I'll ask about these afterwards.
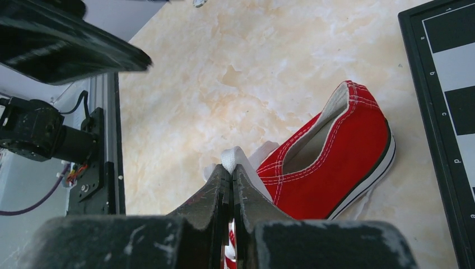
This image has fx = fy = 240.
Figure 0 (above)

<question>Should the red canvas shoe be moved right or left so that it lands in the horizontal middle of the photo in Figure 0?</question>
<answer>Left</answer>
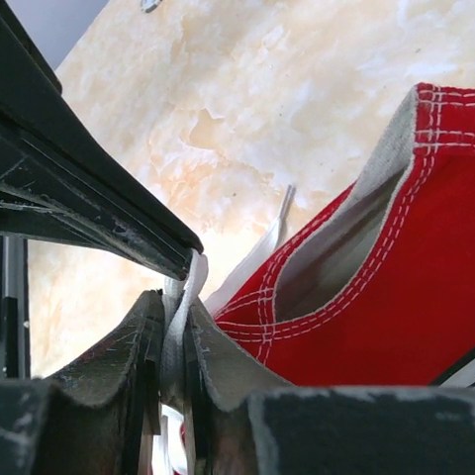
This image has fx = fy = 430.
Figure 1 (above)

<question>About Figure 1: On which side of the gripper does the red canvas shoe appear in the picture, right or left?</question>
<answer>Right</answer>
